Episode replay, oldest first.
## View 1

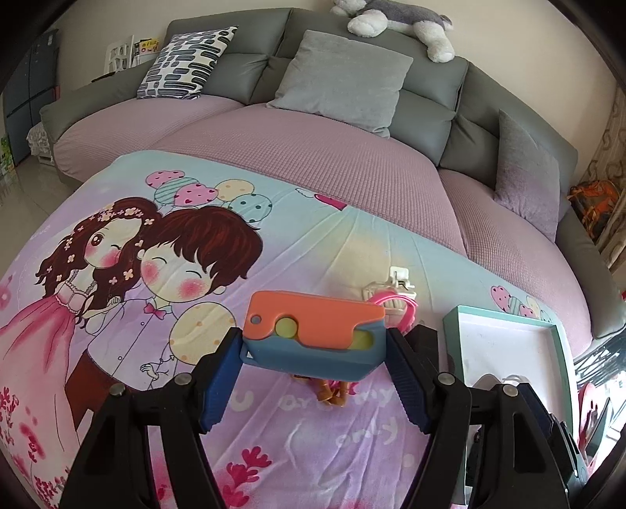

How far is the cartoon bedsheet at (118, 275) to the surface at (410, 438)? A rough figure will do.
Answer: Around 14 inches
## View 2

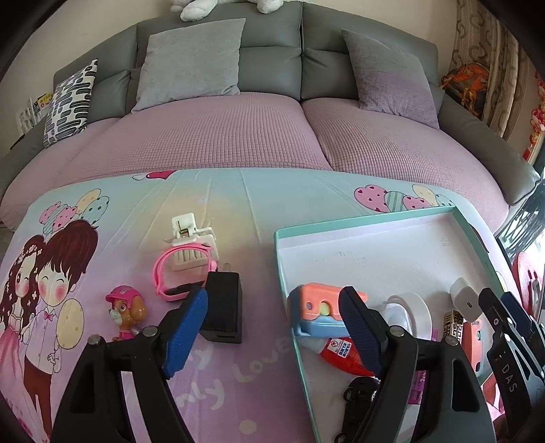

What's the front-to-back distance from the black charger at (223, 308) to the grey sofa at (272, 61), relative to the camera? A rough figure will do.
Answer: Around 18 inches
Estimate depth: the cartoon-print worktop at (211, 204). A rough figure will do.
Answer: Around 10 inches
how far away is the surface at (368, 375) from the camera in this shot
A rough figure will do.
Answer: Around 5 inches
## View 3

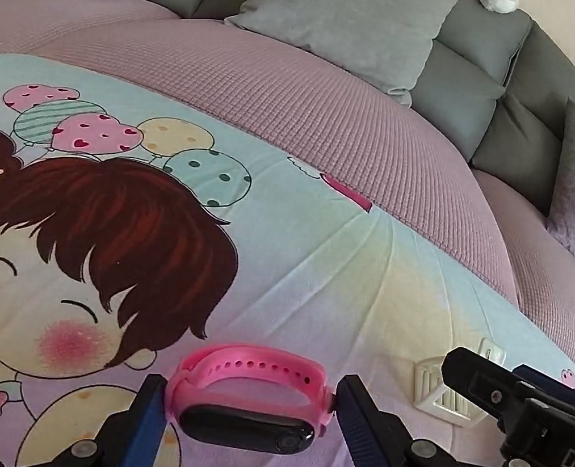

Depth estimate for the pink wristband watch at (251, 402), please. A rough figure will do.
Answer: Around 4 inches
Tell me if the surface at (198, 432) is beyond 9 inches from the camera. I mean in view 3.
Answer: No
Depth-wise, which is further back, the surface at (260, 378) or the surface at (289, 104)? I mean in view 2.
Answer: The surface at (289, 104)
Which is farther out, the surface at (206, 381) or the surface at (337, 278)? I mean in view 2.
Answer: The surface at (337, 278)
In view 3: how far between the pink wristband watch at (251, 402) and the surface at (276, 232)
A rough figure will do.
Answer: Around 5 inches
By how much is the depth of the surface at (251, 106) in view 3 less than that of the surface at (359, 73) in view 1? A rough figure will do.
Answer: 8 inches
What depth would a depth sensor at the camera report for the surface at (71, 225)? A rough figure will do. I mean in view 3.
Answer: Around 6 inches
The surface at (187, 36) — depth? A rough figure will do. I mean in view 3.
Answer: Around 18 inches
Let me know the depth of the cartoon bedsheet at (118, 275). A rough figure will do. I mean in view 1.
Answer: Around 8 inches
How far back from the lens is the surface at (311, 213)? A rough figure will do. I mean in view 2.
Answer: Around 10 inches
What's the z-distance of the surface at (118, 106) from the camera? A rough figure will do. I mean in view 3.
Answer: Around 10 inches
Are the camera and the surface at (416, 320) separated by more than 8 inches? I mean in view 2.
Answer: No
